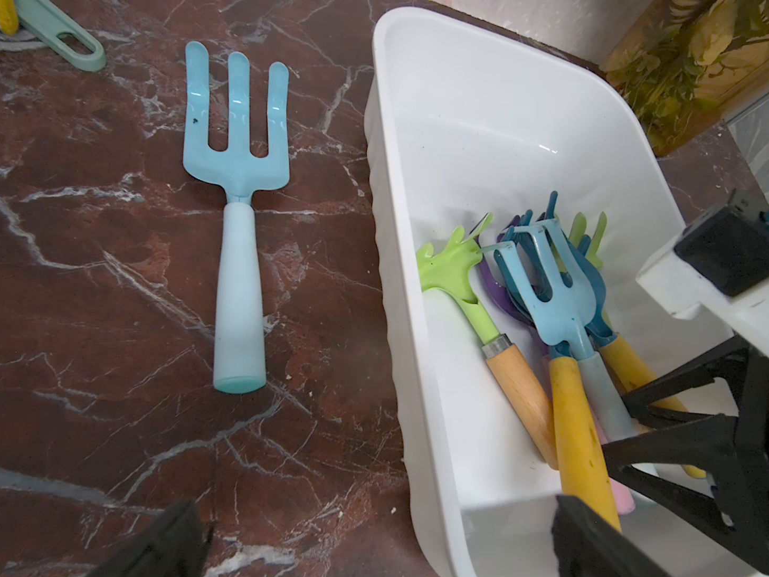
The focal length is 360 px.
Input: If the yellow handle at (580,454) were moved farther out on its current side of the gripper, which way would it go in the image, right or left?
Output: right
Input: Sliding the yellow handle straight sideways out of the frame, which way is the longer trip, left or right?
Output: left
